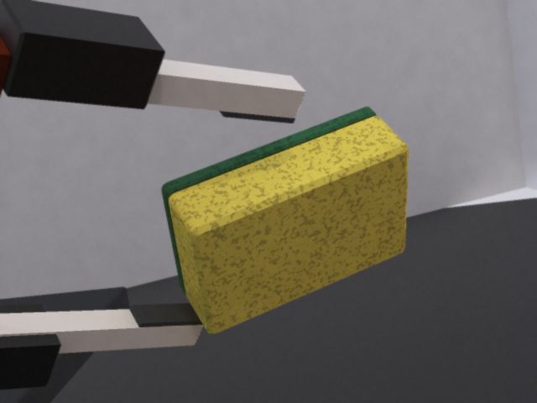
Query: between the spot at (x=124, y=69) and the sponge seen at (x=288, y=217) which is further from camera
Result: The sponge seen at (x=288, y=217)
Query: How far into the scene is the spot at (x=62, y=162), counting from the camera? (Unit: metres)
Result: About 3.84 meters
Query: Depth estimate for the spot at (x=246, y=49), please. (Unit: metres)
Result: About 4.01 meters
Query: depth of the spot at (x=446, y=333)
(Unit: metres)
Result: About 3.00 meters
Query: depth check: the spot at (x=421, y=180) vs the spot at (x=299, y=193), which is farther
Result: The spot at (x=421, y=180)
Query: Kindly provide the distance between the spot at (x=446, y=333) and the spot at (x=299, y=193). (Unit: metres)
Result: About 2.71 meters
